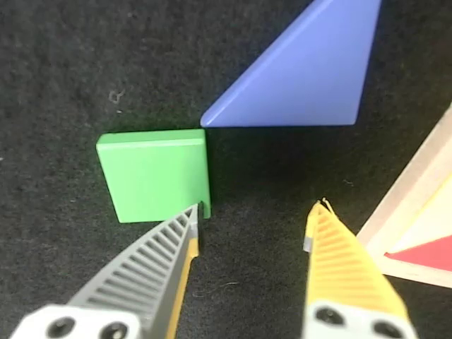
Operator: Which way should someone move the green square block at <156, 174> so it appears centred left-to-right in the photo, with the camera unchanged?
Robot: right
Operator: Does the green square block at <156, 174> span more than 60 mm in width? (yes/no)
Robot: no
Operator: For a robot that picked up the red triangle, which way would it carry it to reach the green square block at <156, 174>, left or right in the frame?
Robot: left
